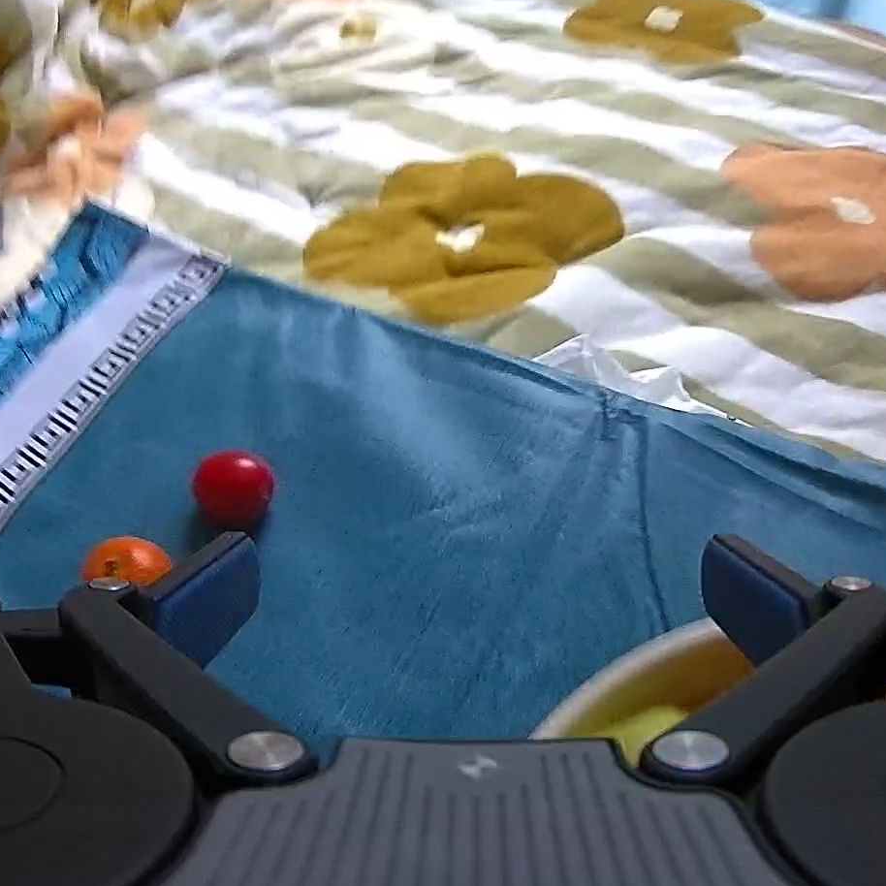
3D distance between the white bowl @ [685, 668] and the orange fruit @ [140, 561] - 20 centimetres
